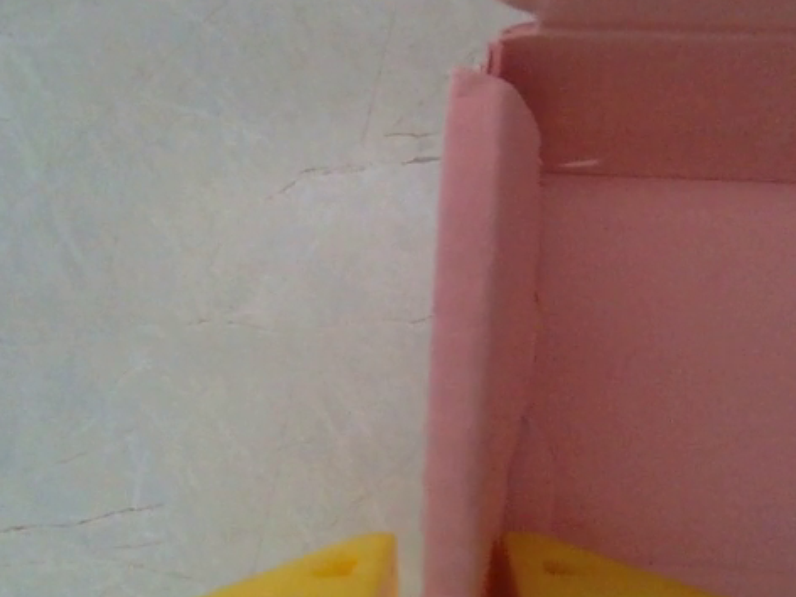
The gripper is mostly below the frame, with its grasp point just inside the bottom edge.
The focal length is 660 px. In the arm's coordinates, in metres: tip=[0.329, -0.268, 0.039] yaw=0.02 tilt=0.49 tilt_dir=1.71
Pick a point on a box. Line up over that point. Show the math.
Box: pixel (722, 419)
Where the gripper would land: (447, 568)
Error right in the image: about 0.041 m
Error up in the image: about 0.019 m
Image right, in the arm's axes = (cos(yaw), sin(yaw)) = (cos(0.02), sin(0.02)) = (1.000, 0.020)
Image up, in the arm's axes = (-sin(yaw), cos(yaw)) = (-0.020, 1.000)
Move = error right * image right + error up * image up = 0.041 * (1.000, 0.020) + 0.019 * (-0.020, 1.000) = (0.041, 0.020) m
Target = tip + move = (0.329, -0.268) + (0.041, 0.020) = (0.370, -0.248) m
Length of the move = sqrt(0.041^2 + 0.020^2) = 0.046 m
Lined up already (within 0.02 m)? 0.046 >= 0.02, so no
